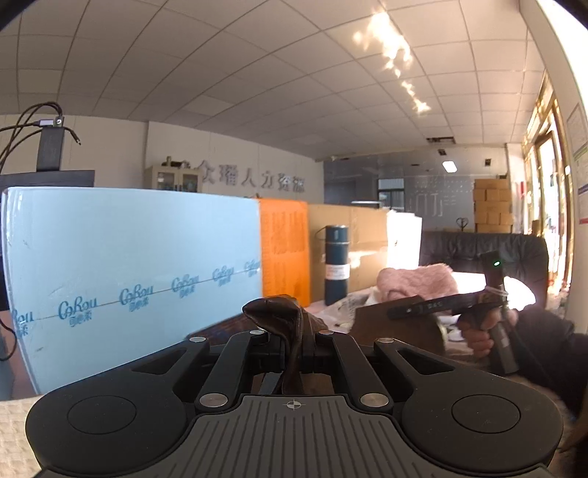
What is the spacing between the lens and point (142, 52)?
1.710 m

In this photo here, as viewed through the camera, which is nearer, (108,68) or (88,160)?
(108,68)

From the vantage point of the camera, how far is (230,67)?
7.519ft

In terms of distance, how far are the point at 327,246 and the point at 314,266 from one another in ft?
0.220

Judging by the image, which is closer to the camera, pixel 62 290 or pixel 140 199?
pixel 62 290

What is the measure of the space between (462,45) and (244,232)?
262.9cm

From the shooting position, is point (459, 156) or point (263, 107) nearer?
point (263, 107)

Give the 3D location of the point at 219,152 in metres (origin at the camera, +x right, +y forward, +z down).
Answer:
(-1.302, 4.369, -1.717)

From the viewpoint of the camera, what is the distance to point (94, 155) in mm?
2803

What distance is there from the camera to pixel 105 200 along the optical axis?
259mm

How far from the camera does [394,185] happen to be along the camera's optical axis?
552.5cm

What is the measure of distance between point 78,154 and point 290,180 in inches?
164.08

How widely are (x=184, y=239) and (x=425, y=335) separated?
14.31 inches

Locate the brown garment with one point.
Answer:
(274, 313)

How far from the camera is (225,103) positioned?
124.69 inches

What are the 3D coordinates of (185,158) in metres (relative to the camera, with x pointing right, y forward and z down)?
(-1.729, 3.882, -1.471)

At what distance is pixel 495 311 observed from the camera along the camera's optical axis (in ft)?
0.961

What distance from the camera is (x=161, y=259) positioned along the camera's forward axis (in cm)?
33.5
